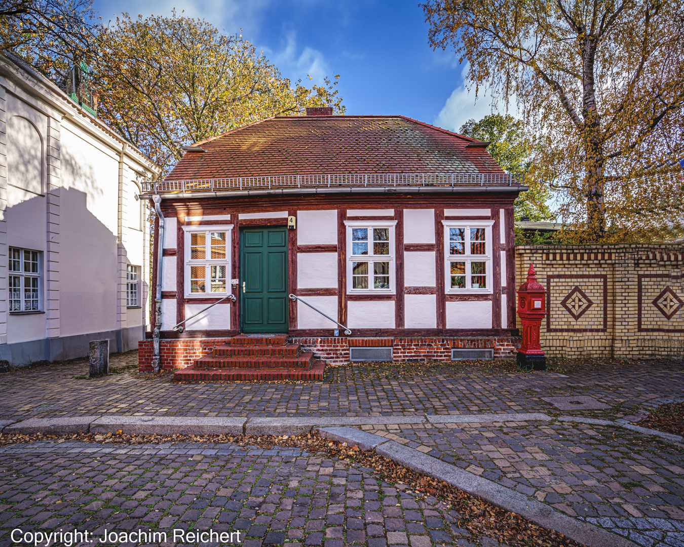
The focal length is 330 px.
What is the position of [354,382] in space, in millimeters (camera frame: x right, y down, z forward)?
(235, 2071, 6262)

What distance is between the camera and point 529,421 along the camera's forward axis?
175 inches

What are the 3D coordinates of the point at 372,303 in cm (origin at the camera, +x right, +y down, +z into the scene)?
(73, 72, 800)

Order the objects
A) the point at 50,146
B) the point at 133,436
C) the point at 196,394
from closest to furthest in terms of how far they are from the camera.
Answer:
the point at 133,436, the point at 196,394, the point at 50,146

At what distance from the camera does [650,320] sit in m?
7.88

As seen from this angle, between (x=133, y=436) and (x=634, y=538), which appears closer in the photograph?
(x=634, y=538)

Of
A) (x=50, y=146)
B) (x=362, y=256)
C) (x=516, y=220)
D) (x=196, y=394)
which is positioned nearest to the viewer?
(x=196, y=394)

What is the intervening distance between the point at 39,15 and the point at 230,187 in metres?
4.11

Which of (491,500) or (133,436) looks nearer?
(491,500)

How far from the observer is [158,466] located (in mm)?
3422

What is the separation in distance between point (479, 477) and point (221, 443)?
2908 mm

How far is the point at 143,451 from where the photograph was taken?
3.79m

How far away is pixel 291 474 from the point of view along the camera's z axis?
128 inches

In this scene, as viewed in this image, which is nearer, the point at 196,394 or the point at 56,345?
the point at 196,394

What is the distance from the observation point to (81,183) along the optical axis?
10.7 m

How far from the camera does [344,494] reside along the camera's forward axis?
2.91m

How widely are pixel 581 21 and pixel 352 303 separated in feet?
35.9

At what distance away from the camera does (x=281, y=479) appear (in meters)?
3.15

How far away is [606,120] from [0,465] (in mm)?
14018

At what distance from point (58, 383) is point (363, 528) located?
23.9 feet

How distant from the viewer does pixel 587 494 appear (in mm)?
2834

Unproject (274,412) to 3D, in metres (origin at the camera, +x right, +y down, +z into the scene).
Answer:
(-0.97, 1.99, 4.73)

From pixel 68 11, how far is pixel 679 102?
1315cm
